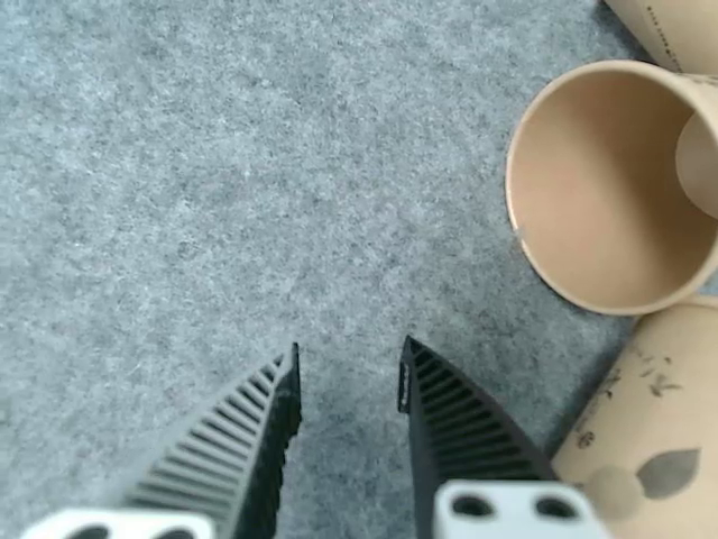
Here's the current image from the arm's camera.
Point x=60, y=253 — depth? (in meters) 0.192m
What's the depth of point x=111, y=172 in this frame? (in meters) 0.198m
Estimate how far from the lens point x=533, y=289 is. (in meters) 0.187m
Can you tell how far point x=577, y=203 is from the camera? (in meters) 0.191m
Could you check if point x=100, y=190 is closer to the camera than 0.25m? yes
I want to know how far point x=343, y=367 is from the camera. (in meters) 0.180m
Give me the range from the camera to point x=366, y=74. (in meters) 0.205m
